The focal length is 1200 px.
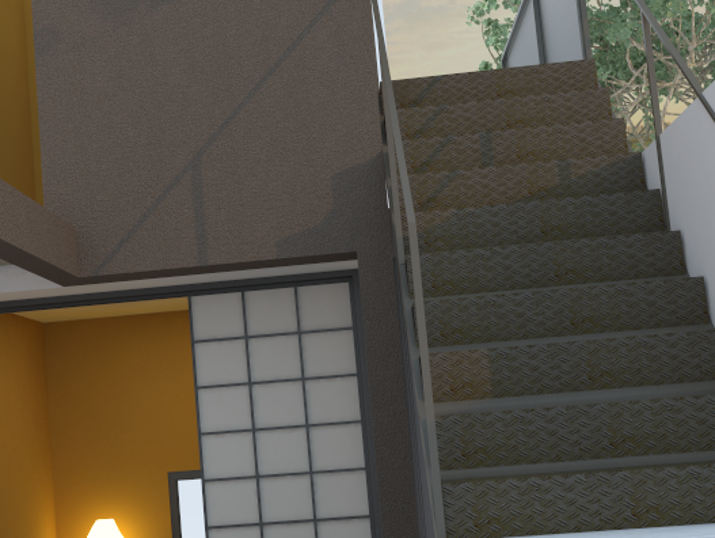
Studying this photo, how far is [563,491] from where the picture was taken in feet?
12.8

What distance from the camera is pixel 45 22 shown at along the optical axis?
6164 millimetres

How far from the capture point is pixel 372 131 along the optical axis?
6.07 meters

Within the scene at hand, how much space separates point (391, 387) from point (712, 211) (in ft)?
6.27

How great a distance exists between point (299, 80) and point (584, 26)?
1604 millimetres

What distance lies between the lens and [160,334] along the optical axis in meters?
9.43

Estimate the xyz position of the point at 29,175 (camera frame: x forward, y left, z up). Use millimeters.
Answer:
(9447, 2636, 750)

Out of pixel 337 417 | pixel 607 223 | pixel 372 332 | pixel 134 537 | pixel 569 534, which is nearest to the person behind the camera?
pixel 569 534

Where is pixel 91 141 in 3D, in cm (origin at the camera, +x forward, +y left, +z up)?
(608, 137, 65)

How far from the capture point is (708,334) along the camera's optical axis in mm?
4479

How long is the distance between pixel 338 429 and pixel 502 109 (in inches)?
77.1

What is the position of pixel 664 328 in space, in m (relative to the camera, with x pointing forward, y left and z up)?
(4.72, -1.16, -0.23)

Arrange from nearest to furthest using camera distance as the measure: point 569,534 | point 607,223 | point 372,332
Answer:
point 569,534, point 607,223, point 372,332

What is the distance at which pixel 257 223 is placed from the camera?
6.02 m

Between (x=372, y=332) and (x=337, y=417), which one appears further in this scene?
(x=337, y=417)

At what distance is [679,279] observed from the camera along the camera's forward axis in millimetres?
4746

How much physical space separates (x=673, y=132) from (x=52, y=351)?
19.3 ft

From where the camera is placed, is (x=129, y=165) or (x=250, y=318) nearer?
(x=129, y=165)

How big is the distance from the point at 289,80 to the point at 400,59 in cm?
1296

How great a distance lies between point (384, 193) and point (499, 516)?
8.02 feet

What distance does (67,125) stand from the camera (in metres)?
6.09

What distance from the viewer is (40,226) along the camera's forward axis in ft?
17.5

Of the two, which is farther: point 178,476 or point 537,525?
point 178,476
